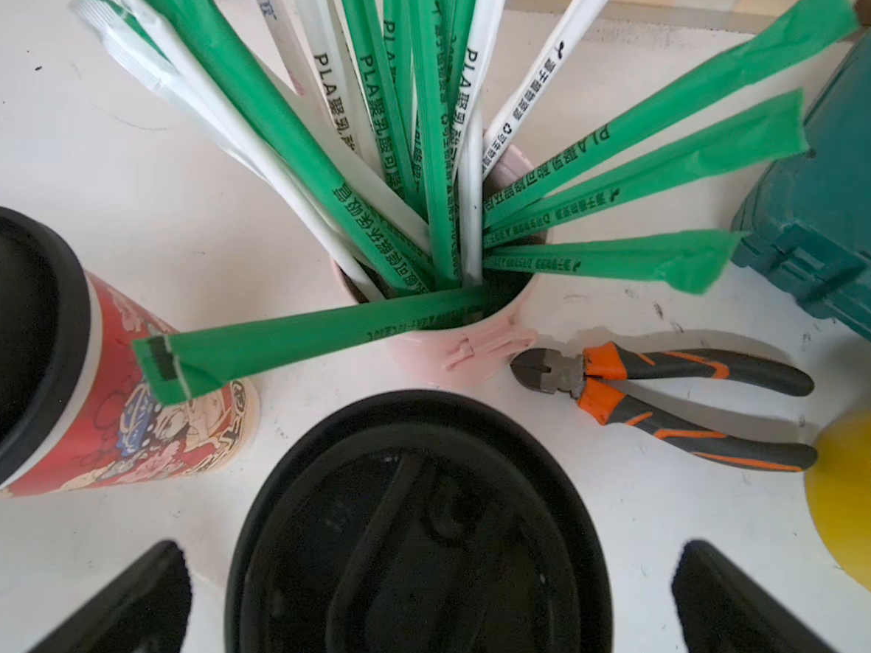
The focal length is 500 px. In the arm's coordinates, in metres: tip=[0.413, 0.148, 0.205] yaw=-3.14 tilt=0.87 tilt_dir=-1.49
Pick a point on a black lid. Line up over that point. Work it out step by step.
Black lid: pixel (418, 609)
Spot straight below the gripper: (433, 568)
Offset right in the picture: about -0.003 m
Offset up in the picture: about -0.007 m
Picture right, in the arm's axes = (cos(yaw), sin(yaw)) = (cos(-3.14), sin(-3.14)) = (-1.000, -0.002)
Picture up, in the arm's axes = (-sin(yaw), cos(yaw)) = (0.002, -1.000)
Move = offset right * picture right + offset up * picture up = -0.003 * (-1.000, -0.002) + (-0.007) * (0.002, -1.000) = (0.003, 0.007) m
Goal = tip + move = (0.413, 0.148) + (0.003, 0.007) = (0.416, 0.155) m
Length of the move = sqrt(0.003^2 + 0.007^2) = 0.008 m
Already lined up (within 0.02 m)? 0.008 < 0.02, so yes
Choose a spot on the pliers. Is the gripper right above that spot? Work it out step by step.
Pliers: pixel (551, 374)
Spot straight below the gripper: (433, 568)
Offset right in the picture: about 0.054 m
Offset up in the picture: about 0.080 m
Picture right, in the arm's axes = (cos(yaw), sin(yaw)) = (cos(-3.14), sin(-3.14)) = (-1.000, -0.002)
Picture up, in the arm's axes = (-sin(yaw), cos(yaw)) = (0.002, -1.000)
Move = offset right * picture right + offset up * picture up = 0.054 * (-1.000, -0.002) + 0.080 * (0.002, -1.000) = (-0.054, -0.080) m
Goal = tip + move = (0.413, 0.148) + (-0.054, -0.080) = (0.359, 0.068) m
Length of the move = sqrt((-0.054)^2 + (-0.080)^2) = 0.097 m
Lined up (within 0.02 m)? 0.097 >= 0.02, so no
